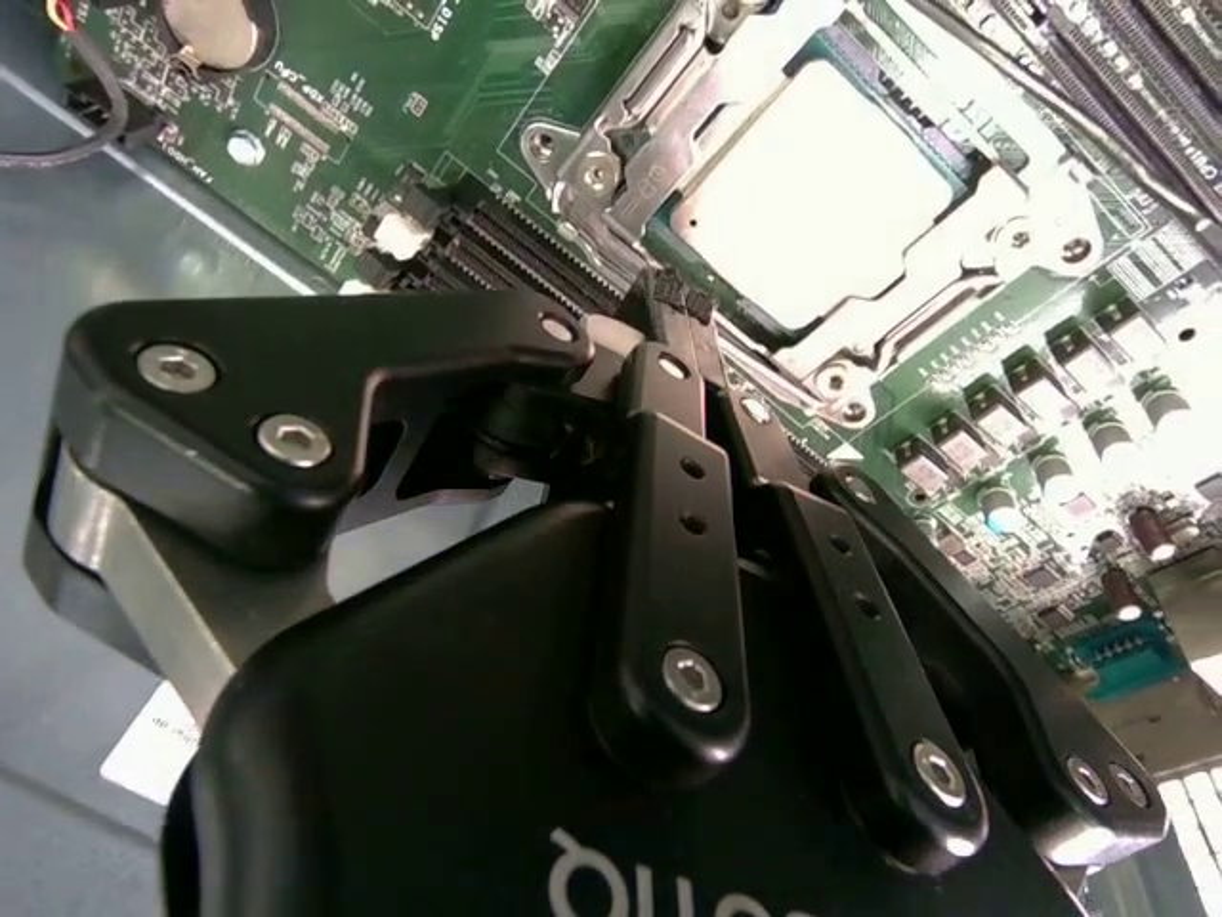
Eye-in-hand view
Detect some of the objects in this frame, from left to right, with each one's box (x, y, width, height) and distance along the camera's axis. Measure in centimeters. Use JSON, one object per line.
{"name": "black cable", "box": [0, 29, 130, 141], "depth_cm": 15.8}
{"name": "green motherboard", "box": [78, 0, 1144, 697], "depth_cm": 18.0}

